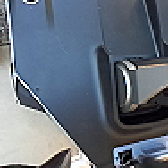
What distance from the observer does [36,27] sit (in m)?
0.398

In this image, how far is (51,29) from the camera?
0.405 m

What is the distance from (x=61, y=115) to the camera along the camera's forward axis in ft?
1.286

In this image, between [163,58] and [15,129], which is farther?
[15,129]

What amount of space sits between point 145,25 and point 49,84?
0.352 meters

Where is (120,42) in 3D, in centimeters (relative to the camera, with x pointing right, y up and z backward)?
(10.9, 12.5, -47.4)

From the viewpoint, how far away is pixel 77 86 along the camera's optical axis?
1.321 ft

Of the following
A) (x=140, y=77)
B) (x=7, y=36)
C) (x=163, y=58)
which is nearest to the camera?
(x=140, y=77)

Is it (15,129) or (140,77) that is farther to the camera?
(15,129)

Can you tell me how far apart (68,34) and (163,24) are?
29.8 centimetres

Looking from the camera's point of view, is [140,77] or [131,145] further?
[131,145]

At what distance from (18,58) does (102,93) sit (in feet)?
0.711

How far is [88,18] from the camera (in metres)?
0.427

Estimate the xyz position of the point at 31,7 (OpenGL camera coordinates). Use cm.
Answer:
(-12.6, 18.2, -39.8)

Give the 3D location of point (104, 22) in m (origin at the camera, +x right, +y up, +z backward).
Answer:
(0.060, 0.180, -0.471)

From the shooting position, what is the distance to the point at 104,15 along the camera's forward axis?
1.558ft

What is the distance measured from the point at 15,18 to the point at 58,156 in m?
0.374

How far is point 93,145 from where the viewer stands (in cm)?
40.0

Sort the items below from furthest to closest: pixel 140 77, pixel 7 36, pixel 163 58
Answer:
pixel 7 36 > pixel 163 58 > pixel 140 77

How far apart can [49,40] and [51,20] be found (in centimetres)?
5.0

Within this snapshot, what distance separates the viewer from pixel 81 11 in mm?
425

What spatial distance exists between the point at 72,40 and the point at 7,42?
1.066ft

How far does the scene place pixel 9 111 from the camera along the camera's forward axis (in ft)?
2.123
